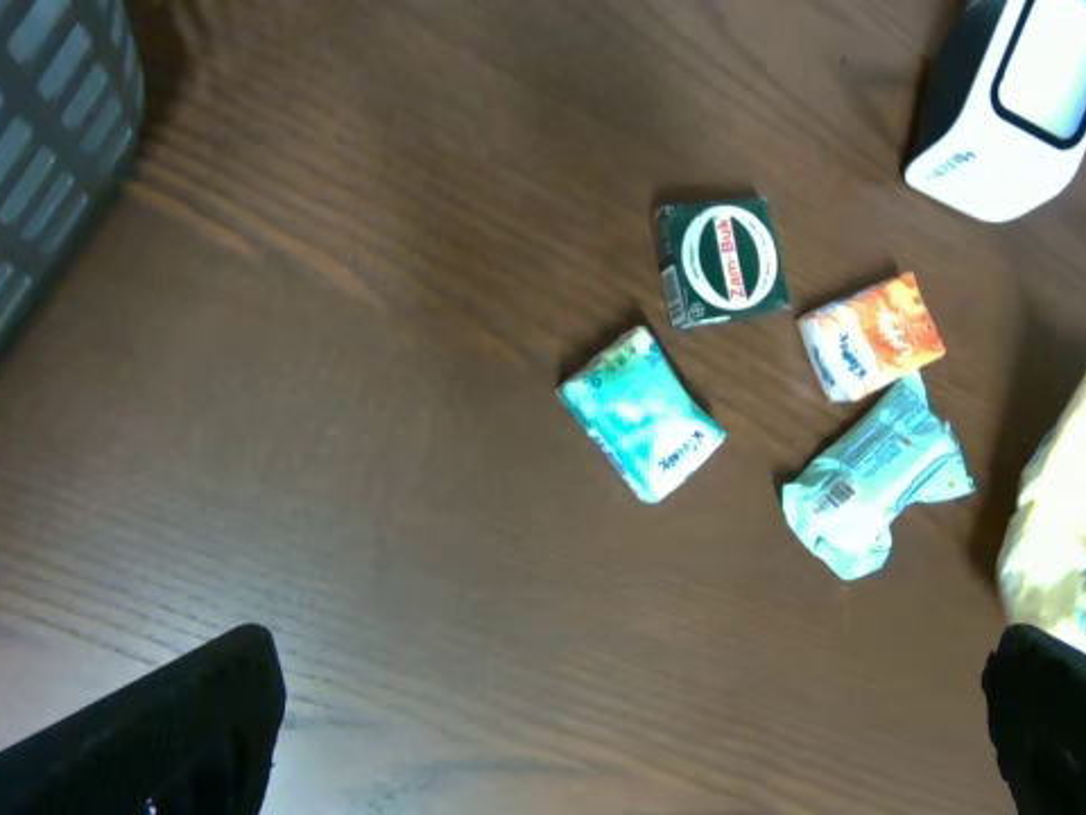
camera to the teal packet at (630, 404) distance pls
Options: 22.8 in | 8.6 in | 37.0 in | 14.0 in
14.0 in
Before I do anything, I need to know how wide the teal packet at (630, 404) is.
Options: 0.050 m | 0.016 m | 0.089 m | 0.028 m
0.050 m
